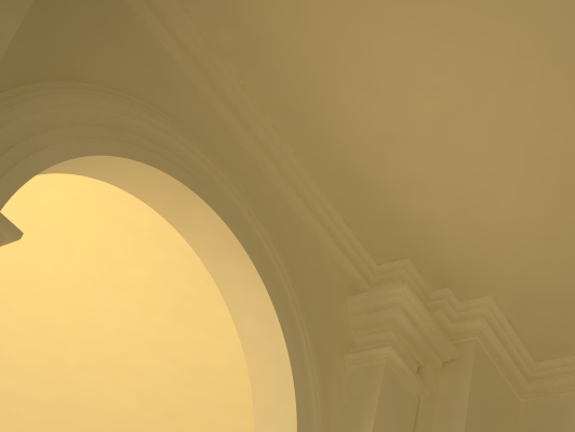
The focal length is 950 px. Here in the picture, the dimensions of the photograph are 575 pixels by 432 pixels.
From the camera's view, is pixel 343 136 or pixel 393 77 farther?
pixel 343 136

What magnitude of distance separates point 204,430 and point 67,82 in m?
6.10

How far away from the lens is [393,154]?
23.1ft

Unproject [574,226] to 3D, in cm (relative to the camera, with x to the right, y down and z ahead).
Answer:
(216, 7, 713)

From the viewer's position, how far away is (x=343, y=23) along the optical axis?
20.9 feet

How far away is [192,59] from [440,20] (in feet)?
5.45

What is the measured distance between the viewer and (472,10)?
6079 millimetres

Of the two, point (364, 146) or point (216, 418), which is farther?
point (216, 418)

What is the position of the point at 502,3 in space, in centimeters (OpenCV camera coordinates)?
(130, -125, 600)

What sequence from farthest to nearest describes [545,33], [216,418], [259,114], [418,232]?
[216,418], [418,232], [259,114], [545,33]

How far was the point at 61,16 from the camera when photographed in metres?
5.80

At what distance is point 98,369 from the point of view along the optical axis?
33.9ft

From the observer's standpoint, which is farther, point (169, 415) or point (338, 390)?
point (169, 415)

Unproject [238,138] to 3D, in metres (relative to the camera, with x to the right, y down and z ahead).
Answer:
(-0.34, -0.53, 6.96)

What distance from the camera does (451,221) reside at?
7385mm

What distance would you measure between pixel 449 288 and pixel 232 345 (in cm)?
252

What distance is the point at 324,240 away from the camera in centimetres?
753

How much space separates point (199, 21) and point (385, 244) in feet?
7.45

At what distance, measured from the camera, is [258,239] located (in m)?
6.75

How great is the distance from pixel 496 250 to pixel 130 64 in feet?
10.3

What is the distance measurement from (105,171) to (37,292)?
3902 mm

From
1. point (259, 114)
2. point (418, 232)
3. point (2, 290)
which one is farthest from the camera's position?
point (2, 290)

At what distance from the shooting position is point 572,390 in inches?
321
